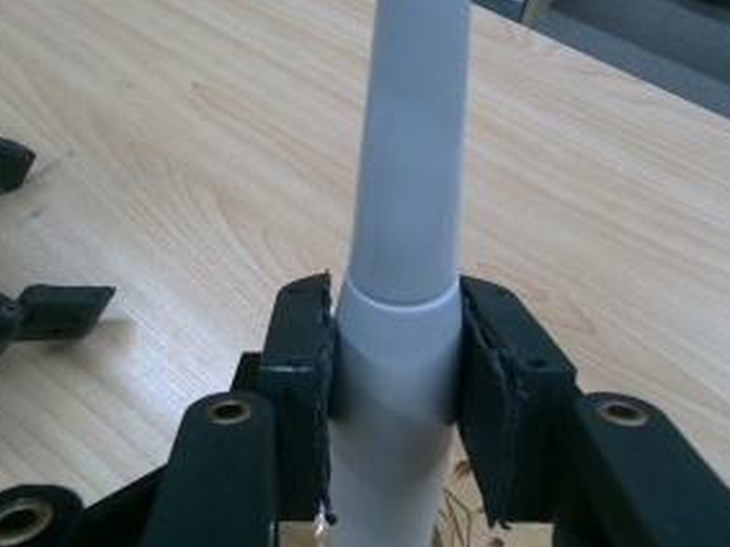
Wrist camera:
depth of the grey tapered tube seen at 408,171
approx. 76 millimetres
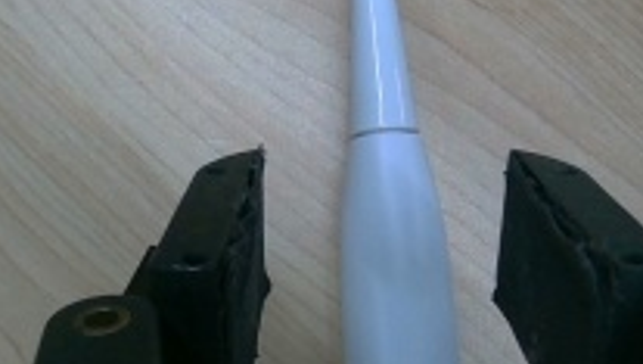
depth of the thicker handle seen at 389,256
approx. 140 millimetres
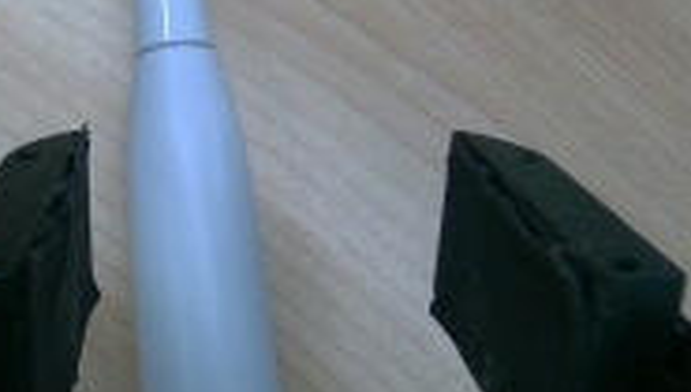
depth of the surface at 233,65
approx. 166 millimetres
